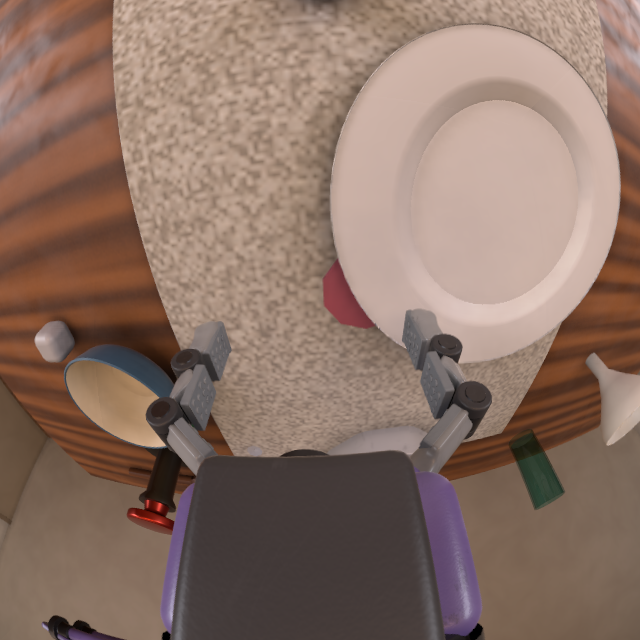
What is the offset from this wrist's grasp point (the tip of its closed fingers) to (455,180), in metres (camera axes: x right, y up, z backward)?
(0.088, 0.093, -0.023)

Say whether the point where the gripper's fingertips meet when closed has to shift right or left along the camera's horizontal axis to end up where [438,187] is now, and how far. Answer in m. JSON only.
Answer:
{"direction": "right", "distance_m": 0.077}

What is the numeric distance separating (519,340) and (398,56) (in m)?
0.239

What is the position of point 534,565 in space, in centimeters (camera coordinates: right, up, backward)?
(135.6, -155.2, -96.7)

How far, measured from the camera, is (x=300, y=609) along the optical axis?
0.020m

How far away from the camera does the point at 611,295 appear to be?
0.732 ft

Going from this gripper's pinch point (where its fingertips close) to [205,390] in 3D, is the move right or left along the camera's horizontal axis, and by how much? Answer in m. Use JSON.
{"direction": "left", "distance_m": 0.041}

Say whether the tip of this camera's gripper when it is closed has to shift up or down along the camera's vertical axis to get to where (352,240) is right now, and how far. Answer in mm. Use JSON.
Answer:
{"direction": "up", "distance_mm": 51}

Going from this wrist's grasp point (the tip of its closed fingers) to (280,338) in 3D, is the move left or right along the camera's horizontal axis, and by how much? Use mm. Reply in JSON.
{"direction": "left", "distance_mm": 29}

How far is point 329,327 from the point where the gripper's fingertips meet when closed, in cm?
9.1

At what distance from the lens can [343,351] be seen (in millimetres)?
235

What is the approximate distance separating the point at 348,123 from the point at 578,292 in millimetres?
246

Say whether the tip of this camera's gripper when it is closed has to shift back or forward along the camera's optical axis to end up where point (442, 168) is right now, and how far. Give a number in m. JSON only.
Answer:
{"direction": "forward", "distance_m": 0.019}

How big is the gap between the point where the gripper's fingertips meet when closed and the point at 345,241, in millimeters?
63

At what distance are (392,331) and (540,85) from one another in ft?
0.687

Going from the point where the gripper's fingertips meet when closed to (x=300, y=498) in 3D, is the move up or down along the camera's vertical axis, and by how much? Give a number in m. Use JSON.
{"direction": "down", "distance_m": 0.018}

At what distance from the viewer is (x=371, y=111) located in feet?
0.399

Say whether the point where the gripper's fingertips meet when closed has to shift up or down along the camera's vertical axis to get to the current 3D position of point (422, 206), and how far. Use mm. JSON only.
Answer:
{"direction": "up", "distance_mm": 76}

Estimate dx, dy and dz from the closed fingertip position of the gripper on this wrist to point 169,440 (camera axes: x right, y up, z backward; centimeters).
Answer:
(-4.7, -3.5, 5.0)

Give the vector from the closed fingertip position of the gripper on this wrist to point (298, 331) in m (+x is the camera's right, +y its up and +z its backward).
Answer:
(-0.014, -0.004, -0.091)
